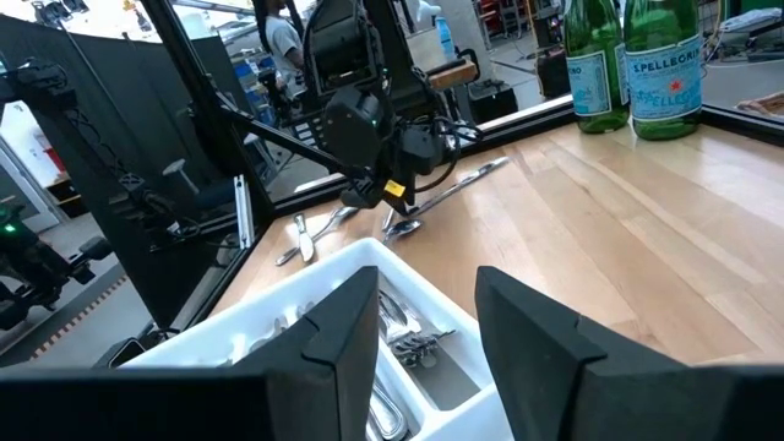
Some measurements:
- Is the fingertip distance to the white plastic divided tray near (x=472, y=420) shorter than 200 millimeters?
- yes
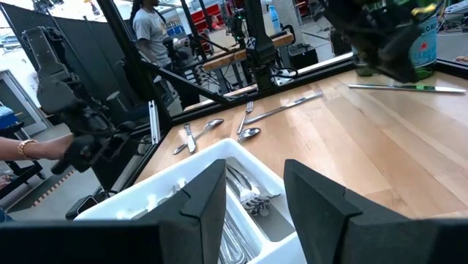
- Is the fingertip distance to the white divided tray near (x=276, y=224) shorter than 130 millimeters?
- no
